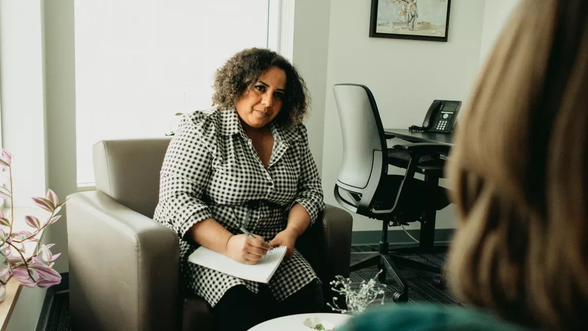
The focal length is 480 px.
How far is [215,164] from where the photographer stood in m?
1.66

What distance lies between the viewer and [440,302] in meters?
2.55

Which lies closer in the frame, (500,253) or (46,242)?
(500,253)

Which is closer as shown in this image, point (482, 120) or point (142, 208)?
point (482, 120)

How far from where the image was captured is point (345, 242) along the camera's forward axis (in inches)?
70.5

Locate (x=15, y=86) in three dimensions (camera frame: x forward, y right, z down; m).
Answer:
(1.97, -1.14, -0.32)

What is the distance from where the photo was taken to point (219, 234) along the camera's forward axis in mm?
1551

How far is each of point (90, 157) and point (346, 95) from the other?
140 cm

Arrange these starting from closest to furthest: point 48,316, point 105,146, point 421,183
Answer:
1. point 105,146
2. point 48,316
3. point 421,183

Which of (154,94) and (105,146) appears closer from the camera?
(105,146)

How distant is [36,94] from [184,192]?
91cm

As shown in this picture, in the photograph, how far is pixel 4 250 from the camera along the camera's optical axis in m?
1.29

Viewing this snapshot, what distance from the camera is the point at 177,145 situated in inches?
64.8

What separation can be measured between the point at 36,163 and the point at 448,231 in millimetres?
2798

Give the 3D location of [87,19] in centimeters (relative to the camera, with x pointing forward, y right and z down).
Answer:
(249, -107, -75)

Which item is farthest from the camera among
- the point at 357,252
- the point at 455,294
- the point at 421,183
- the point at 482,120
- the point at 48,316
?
the point at 357,252

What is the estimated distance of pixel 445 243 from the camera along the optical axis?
3.49m

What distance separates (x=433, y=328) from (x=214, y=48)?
270 cm

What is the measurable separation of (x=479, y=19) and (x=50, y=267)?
316 centimetres

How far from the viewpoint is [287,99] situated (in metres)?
1.93

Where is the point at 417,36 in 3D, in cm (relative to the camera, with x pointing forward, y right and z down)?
(327, 84, -87)

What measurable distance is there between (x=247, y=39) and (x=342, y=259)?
1.67 metres

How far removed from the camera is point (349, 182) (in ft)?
8.12
